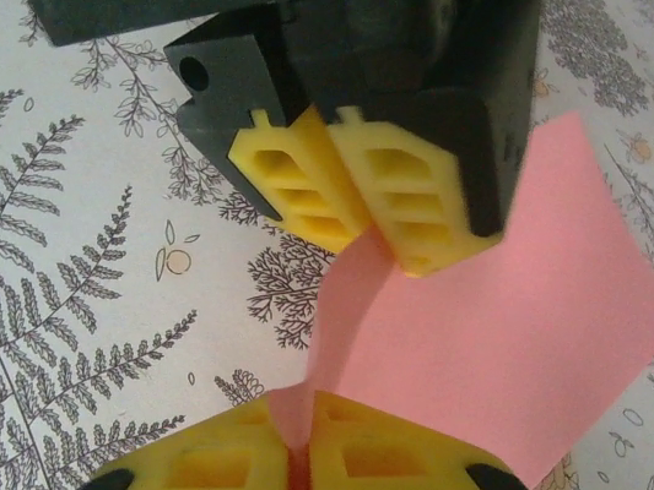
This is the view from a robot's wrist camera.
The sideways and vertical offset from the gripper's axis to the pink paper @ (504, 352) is 69 mm right and 30 mm down.
